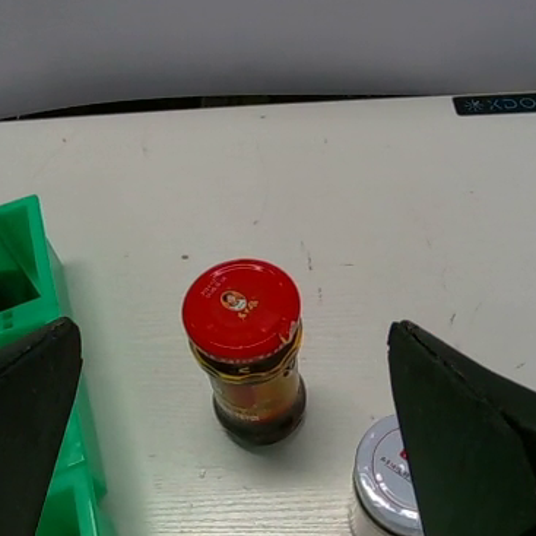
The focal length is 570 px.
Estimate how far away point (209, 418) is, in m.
0.421
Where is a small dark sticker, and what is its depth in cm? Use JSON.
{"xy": [495, 104], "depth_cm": 61.3}
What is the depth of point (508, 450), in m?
0.079
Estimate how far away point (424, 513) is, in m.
0.118
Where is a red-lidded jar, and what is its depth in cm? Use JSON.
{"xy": [243, 305], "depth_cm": 31.5}
